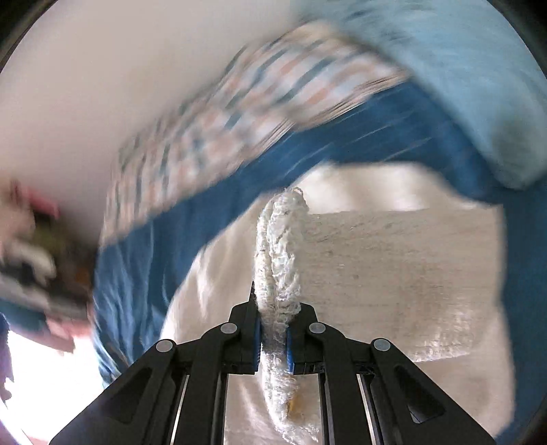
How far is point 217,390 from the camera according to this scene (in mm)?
47

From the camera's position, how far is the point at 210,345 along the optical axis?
0.206 ft

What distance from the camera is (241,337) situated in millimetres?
72

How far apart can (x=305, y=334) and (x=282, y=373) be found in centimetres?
2.9

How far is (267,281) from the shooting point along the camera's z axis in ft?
0.304

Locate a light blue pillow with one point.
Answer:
(478, 86)

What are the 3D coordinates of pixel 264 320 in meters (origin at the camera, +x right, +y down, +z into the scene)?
(-0.004, 0.038, 0.086)

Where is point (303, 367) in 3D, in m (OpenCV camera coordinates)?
(0.011, 0.048, 0.063)

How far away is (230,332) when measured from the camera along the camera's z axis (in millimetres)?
71

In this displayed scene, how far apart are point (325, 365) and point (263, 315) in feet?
0.124

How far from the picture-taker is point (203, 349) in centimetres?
6.1

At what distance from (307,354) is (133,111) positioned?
0.719 m

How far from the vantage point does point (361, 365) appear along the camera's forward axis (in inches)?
2.33

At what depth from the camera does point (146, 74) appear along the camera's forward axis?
0.506m

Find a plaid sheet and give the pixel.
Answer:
(239, 113)

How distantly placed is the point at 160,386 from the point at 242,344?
0.034 meters
